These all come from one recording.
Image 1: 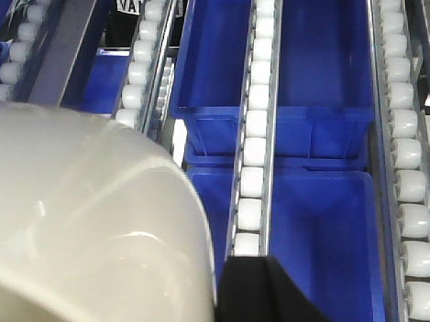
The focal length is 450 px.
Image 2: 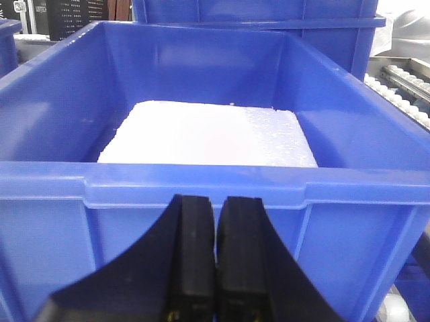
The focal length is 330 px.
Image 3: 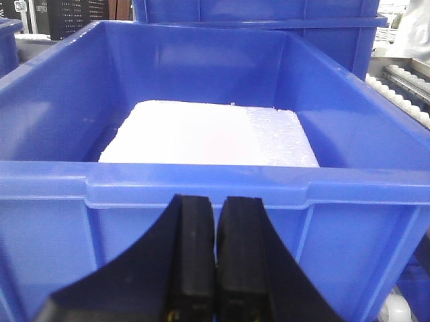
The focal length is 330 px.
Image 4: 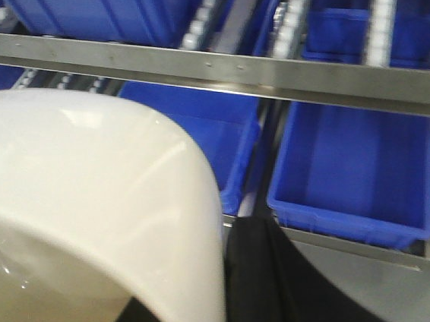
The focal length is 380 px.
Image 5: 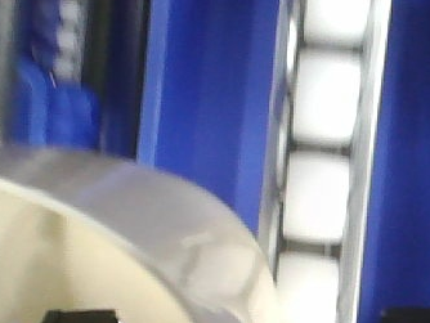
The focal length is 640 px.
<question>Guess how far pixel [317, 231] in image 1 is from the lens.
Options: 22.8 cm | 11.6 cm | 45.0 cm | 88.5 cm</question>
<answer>88.5 cm</answer>
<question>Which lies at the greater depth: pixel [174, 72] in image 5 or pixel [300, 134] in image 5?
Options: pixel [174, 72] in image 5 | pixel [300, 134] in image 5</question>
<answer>pixel [174, 72] in image 5</answer>
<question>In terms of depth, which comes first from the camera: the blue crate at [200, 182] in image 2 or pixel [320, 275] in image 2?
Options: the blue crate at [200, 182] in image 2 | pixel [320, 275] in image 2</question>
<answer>the blue crate at [200, 182] in image 2</answer>
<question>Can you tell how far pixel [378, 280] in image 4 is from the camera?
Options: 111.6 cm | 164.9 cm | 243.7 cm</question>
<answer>111.6 cm</answer>
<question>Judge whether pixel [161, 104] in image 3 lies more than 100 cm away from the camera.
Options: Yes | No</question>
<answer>No</answer>
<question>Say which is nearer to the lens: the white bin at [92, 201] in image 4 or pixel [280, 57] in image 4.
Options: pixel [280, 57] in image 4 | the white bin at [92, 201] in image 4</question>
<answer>the white bin at [92, 201] in image 4</answer>
